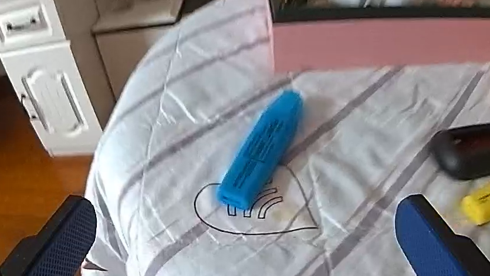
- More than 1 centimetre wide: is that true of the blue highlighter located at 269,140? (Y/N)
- Y
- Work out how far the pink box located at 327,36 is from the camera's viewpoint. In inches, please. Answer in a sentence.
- Seen from the camera, the pink box located at 327,36 lies at a depth of 12 inches.
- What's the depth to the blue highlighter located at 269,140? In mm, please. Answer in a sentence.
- Measured from the camera, the blue highlighter located at 269,140 is 228 millimetres away.
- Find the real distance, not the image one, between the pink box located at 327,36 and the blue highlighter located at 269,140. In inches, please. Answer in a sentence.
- The straight-line distance between the pink box located at 327,36 and the blue highlighter located at 269,140 is 4 inches.
